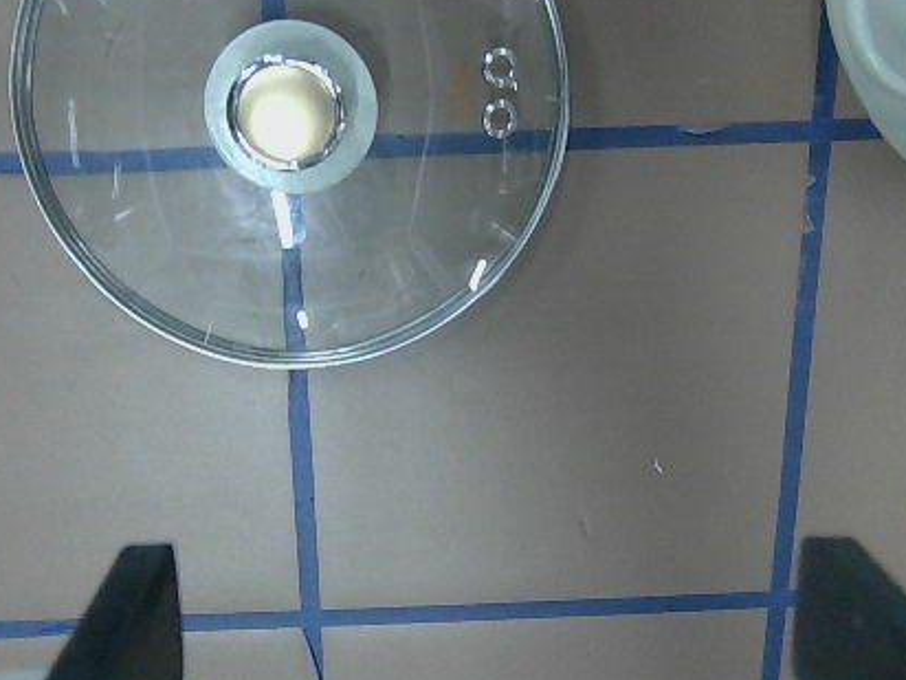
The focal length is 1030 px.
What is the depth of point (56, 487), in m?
0.494
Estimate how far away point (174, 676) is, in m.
0.142
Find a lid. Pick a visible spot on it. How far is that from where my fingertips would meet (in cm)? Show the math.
Where the fingertips would meet: at (485, 567), depth ≈ 15.9 cm
Lid: at (293, 95), depth ≈ 37.8 cm
Ahead = object depth - fingertip depth = 37.8 - 15.9 = 21.9 cm
Right of the fingertips ≈ -5.5 cm
Down from the fingertips ≈ -12.0 cm
Total distance = √(ahead² + right² + down²) = √(21.9² + (-5.5)² + (-12.0)²) = 25.6 cm
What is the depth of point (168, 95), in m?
0.445
